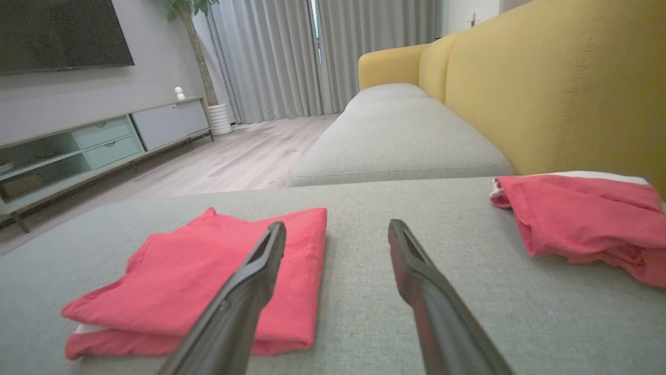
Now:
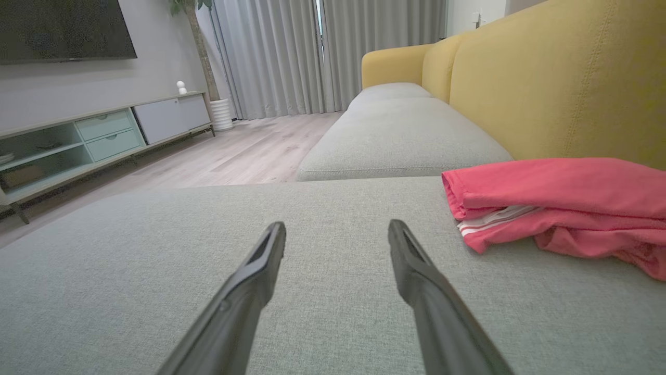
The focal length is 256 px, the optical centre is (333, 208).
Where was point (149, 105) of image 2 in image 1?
[147, 111]
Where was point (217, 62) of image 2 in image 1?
[215, 67]
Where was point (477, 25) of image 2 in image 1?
[472, 24]
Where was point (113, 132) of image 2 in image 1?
[112, 139]
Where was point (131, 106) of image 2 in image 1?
[129, 113]
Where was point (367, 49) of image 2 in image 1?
[364, 50]
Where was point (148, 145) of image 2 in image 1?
[146, 151]
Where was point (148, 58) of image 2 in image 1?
[145, 65]
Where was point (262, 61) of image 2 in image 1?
[259, 65]
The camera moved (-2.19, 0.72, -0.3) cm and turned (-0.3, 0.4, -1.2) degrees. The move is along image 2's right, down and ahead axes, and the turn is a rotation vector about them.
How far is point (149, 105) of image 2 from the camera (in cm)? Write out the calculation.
Match in image 1: (147, 111)
Lens distortion: small
With the camera's turn undone = (147, 111) rotated by (0.3, -0.4, 1.2) degrees = (146, 105)
Disparity in x = 146 − 149 = -3 px, too small to triangulate
Estimated depth ≈ 212.2 cm
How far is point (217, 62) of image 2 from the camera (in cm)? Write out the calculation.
Match in image 1: (215, 67)
Lens distortion: small
With the camera's turn undone = (215, 67) rotated by (0.3, -0.4, 1.2) degrees = (215, 62)
Disparity in x = 215 − 217 = -2 px, too small to triangulate
Estimated depth ≈ 355.1 cm
